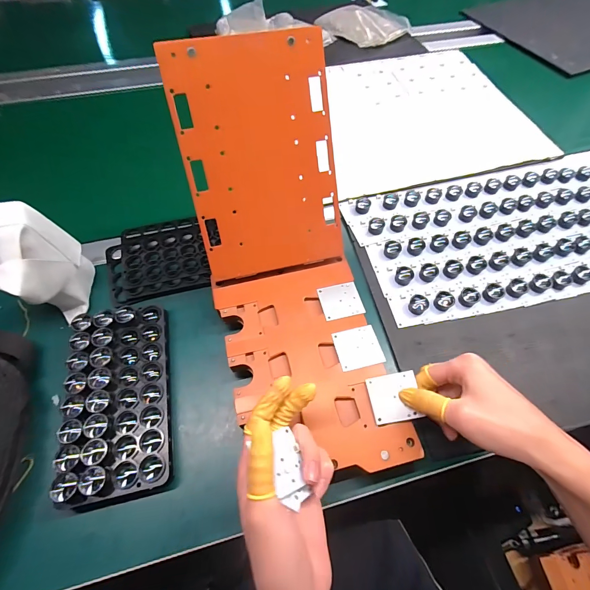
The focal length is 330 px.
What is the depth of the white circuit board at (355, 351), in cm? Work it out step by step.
Opposite edges: (336, 354), (379, 343)
Actual size ≈ 4.8 cm
Size in the image = sqrt((379 - 336)^2 + (354 - 343)^2) = 44 px
Distance from the camera = focal length * actual size / size in the image = 330 * 4.8 / 44 = 36.0 cm
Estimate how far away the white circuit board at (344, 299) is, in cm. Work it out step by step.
Opposite edges: (321, 306), (360, 297)
Actual size ≈ 4.8 cm
Size in the image = sqrt((360 - 321)^2 + (306 - 297)^2) = 40 px
Distance from the camera = focal length * actual size / size in the image = 330 * 4.8 / 40 = 39.6 cm
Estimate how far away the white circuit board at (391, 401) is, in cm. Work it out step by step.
Opposite edges: (368, 396), (417, 386)
Actual size ≈ 4.9 cm
Size in the image = sqrt((417 - 368)^2 + (396 - 386)^2) = 50 px
Distance from the camera = focal length * actual size / size in the image = 330 * 4.9 / 50 = 32.3 cm
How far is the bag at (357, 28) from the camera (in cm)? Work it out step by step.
Opposite edges: (314, 21), (410, 28)
Actual size ≈ 23.0 cm
Size in the image = sqrt((410 - 314)^2 + (28 - 21)^2) = 96 px
Distance from the camera = focal length * actual size / size in the image = 330 * 23.0 / 96 = 79.1 cm
